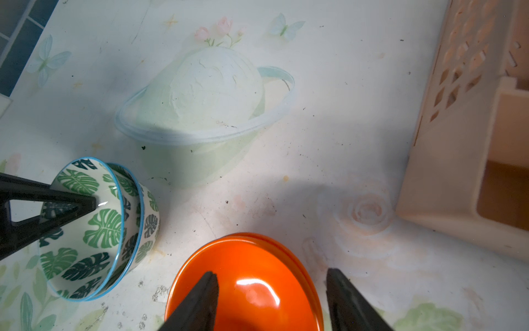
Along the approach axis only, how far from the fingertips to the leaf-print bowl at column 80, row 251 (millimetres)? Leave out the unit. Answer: 78
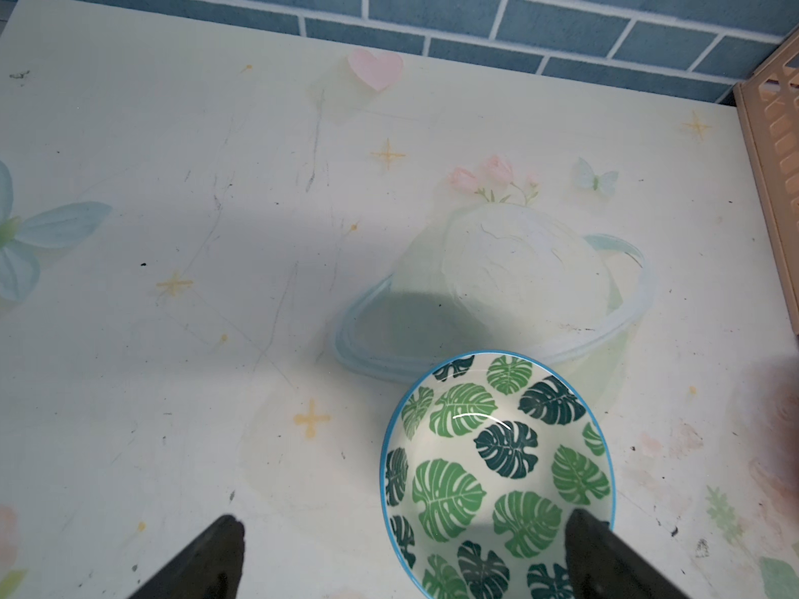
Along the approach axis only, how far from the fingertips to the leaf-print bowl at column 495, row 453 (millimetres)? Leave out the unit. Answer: 97
